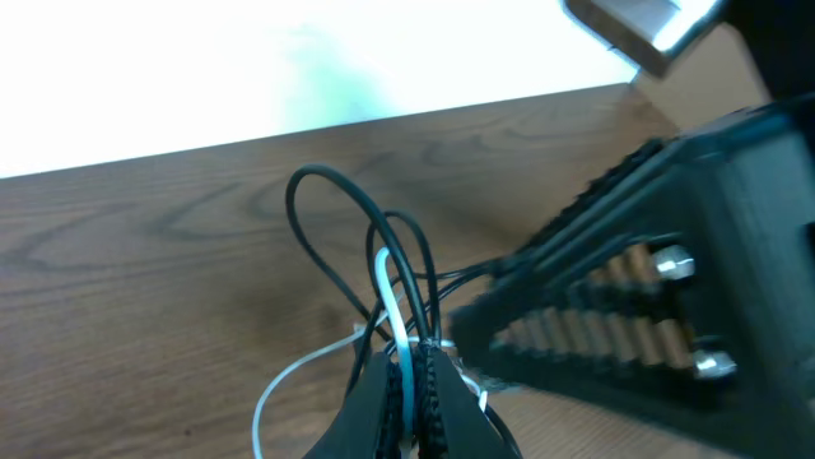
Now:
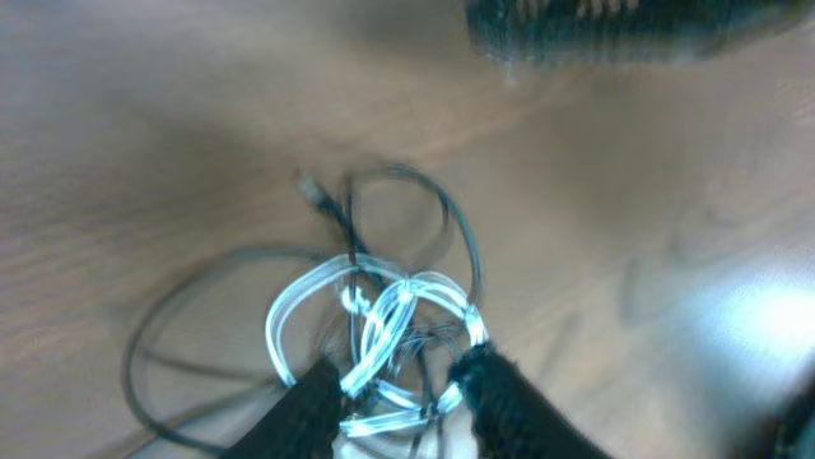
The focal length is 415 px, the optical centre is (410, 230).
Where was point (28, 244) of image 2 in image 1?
[129, 435]
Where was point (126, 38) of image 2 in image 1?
[239, 267]
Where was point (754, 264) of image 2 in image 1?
out of view
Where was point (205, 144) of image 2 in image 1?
[281, 354]
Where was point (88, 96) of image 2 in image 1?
[203, 311]
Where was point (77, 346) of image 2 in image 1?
out of view
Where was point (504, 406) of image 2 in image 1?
on the gripper
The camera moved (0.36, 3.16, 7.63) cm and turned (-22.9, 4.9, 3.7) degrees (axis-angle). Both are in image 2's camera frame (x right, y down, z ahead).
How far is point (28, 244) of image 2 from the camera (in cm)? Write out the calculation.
In image 1: (129, 435)
Lens distortion: small
With the camera's turn undone = (129, 435) rotated by (22.9, -4.9, -3.7) degrees = (119, 278)
Parallax in x = 119 - 28 = 91 px
Pixels from centre = 119 - 410 = -291 px
Depth = (focal length × move right - pixels from centre × move ahead) / parallax = (415 × 0.36 - (-291) × 7.63) / 91 = (149.4 - (-2220.33)) / 91 = 2369.73 / 91 = 26.0 cm
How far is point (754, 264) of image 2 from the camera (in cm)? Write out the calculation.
In image 1: out of view, so can't triangulate
Depth by eye ≈ 44.2 cm
